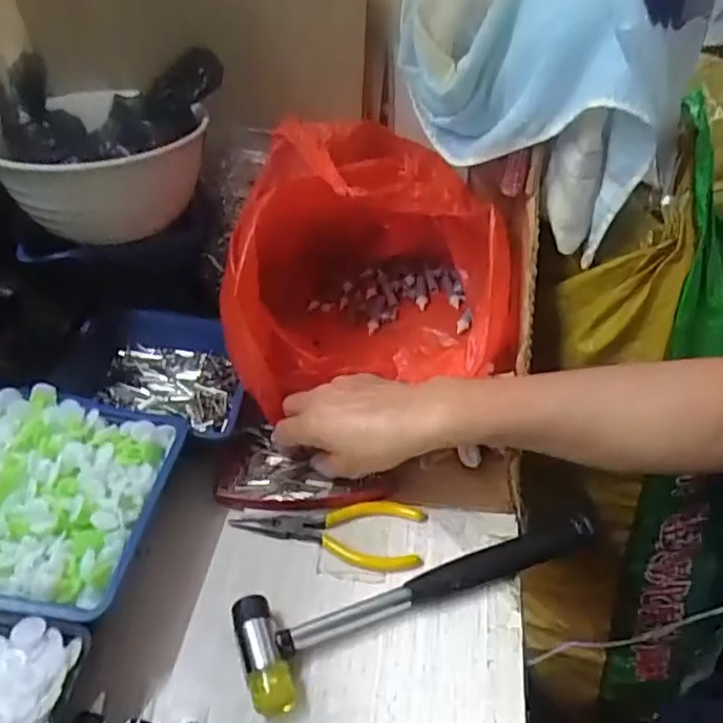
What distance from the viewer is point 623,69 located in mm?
369

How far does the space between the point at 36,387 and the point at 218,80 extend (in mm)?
262

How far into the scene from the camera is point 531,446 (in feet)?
1.325

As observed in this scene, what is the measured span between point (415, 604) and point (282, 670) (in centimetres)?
8.7

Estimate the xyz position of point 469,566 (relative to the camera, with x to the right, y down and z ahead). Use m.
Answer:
(0.067, 0.129, 0.403)

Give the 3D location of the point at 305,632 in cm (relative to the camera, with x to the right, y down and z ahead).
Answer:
(-3.2, 15.6, 37.0)

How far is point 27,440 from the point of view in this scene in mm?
399

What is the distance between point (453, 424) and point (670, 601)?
0.416 metres

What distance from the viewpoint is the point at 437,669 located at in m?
0.364

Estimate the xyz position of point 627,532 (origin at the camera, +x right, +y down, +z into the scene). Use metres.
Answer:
(0.237, 0.152, 0.573)

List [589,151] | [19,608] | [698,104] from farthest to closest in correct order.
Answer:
[589,151], [698,104], [19,608]

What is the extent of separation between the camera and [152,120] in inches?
19.37

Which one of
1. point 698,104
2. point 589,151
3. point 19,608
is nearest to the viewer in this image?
point 19,608

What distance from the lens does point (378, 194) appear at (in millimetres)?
465

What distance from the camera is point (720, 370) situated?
0.379 meters

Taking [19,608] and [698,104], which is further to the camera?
[698,104]

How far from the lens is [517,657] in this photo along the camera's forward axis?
0.369 m

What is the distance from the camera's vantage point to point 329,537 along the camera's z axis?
42.6 centimetres

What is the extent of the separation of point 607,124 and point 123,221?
1.126 ft

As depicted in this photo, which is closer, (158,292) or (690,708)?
(690,708)

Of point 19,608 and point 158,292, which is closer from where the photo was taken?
point 19,608

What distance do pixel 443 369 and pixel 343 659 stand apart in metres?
0.212

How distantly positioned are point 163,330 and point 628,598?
526 millimetres
